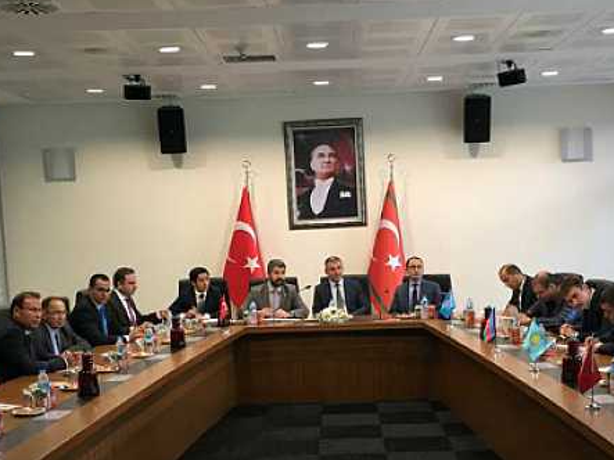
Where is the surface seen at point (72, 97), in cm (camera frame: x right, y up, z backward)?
(-254, 143, -702)

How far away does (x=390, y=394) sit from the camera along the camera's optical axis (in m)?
5.32

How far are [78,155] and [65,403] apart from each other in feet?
16.5

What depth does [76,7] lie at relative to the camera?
4.02 metres

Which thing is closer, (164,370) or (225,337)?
(164,370)

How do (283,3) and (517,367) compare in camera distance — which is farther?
(283,3)

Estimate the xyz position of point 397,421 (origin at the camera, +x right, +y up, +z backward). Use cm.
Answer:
(67, -142, -475)

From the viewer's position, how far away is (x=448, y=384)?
16.3 feet

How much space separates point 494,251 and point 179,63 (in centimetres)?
416

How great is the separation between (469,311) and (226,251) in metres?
3.43

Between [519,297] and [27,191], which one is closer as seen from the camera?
[519,297]

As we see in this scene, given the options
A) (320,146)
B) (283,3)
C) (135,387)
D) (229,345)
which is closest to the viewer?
(135,387)

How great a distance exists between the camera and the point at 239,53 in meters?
5.29

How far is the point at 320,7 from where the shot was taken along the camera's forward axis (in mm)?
4231

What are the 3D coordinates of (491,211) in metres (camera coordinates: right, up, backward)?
(2.14, 0.22, -7.46)

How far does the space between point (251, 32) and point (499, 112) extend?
3.82m

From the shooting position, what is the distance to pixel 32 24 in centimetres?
427

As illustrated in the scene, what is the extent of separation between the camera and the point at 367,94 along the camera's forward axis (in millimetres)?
7389

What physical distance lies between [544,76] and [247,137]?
3311 mm

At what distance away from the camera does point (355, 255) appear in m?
7.53

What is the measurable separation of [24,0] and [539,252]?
5907 mm

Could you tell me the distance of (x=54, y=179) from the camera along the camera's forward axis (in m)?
7.51

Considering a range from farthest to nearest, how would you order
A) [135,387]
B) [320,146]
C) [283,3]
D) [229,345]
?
1. [320,146]
2. [229,345]
3. [283,3]
4. [135,387]
